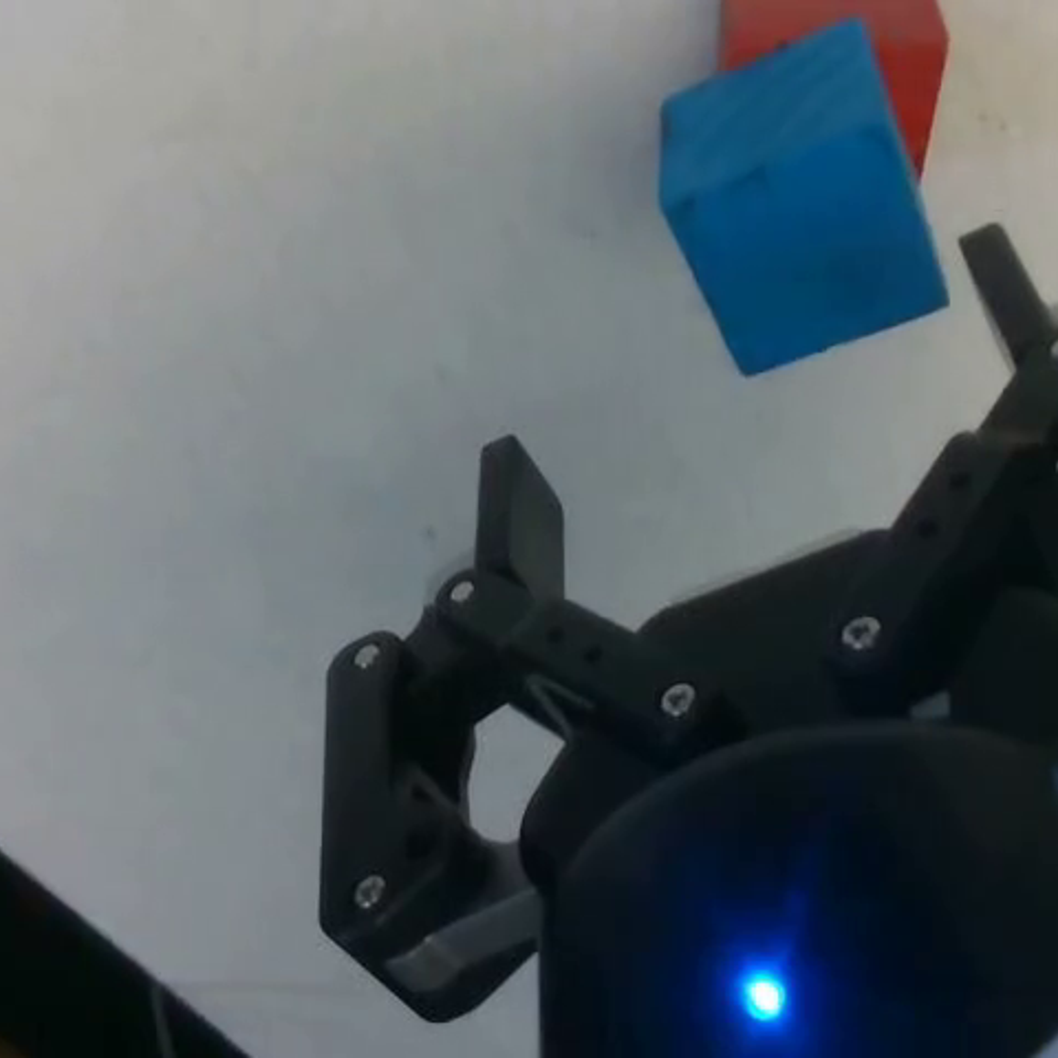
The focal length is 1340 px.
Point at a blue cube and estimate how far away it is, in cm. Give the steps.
Pixel: (805, 192)
Opposite edges: (745, 67), (841, 342)
Size in pixels = √((841 - 745)² + (342 - 67)²) = 291 px
Actual size ≈ 6.4 cm
Depth = focal length · actual size / size in pixels = 1340 · 6.4 / 291 = 29.5 cm
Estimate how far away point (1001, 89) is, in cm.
36.0
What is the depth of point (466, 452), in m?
0.46
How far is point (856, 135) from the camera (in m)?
0.26
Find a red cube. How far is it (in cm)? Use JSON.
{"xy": [907, 65], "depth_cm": 30.7}
